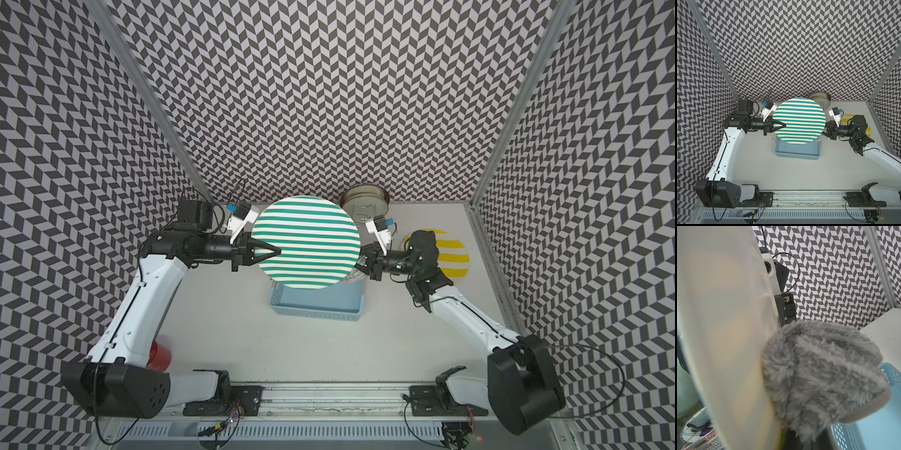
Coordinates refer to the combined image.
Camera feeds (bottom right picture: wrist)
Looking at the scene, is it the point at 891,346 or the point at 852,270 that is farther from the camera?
the point at 852,270

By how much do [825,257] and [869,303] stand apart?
332 mm

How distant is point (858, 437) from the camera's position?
30.3 centimetres

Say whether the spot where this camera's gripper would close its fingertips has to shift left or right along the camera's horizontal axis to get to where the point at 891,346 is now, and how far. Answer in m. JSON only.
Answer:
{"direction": "right", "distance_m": 0.387}

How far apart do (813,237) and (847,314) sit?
389 millimetres

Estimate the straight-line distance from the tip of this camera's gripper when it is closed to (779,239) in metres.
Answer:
0.653

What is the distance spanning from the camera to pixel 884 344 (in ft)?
1.612

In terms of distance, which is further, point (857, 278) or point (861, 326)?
point (861, 326)

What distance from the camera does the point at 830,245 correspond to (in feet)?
1.875

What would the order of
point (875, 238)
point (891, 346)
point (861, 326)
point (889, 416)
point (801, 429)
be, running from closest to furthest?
point (801, 429) < point (889, 416) < point (891, 346) < point (875, 238) < point (861, 326)

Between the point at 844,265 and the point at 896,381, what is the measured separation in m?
0.516

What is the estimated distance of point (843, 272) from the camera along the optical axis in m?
0.615

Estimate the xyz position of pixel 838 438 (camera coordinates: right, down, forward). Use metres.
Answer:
(0.132, 0.248, 0.320)

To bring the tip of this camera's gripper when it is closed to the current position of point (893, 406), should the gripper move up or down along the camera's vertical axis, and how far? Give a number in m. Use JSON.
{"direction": "down", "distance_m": 0.114}

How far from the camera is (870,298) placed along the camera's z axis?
66.6 centimetres

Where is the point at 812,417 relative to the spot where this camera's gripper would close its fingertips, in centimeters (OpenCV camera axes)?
(0.2, -1.7, -3.3)

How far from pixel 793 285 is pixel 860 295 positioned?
358 mm

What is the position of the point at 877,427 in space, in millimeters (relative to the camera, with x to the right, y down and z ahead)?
(221, 208, 296)

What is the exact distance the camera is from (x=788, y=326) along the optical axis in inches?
3.04

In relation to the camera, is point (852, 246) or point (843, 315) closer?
point (852, 246)

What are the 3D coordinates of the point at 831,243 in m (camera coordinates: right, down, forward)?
(0.195, -0.398, 0.569)

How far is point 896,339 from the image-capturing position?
47.7 centimetres

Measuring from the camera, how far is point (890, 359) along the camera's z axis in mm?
423

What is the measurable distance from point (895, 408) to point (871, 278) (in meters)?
0.580

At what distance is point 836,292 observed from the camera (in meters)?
0.649

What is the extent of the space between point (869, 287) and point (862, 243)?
0.194 metres

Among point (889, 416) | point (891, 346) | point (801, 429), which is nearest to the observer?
point (801, 429)
